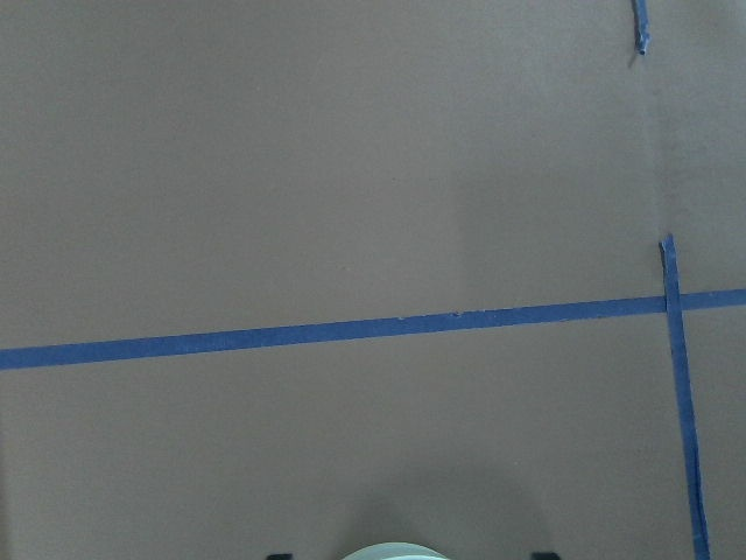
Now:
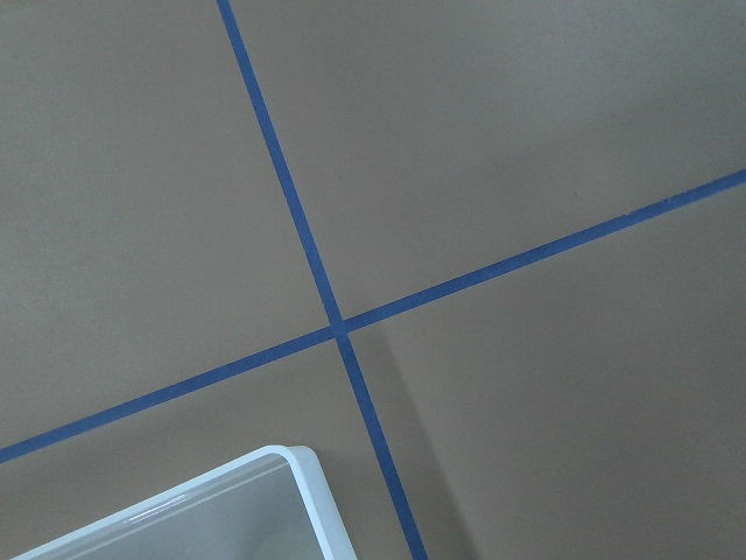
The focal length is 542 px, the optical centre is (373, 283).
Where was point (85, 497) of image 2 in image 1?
out of view
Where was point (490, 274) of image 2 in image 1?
[185, 348]
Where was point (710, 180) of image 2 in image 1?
[519, 305]
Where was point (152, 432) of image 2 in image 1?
out of view
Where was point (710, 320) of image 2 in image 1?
[452, 487]
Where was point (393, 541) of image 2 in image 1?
out of view
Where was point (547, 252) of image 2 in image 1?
[277, 339]
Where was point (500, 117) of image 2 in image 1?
[282, 127]
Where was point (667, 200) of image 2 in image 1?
[457, 314]
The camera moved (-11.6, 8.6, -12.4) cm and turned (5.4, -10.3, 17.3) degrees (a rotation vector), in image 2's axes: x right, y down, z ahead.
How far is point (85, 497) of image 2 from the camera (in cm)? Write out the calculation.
Same point in image 1: out of view, so can't triangulate
Depth by eye ≈ 39.5 cm
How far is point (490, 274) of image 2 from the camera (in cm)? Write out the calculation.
Same point in image 1: (185, 348)
Lens distortion: small
With the camera's turn undone = (185, 348) rotated by (-5.4, 10.3, -17.3) degrees = (319, 434)
Shift in x = 319 - 490 = -171 px
Pixels from centre = 319 - 373 = -54 px
Depth = (focal length × move right - pixels from centre × move ahead) / shift = (542 × (-11.6) - (-54) × (-12.4)) / (-171) = (-6287.2 - 669.6) / (-171) = -6956.8 / (-171) = 40.7 cm
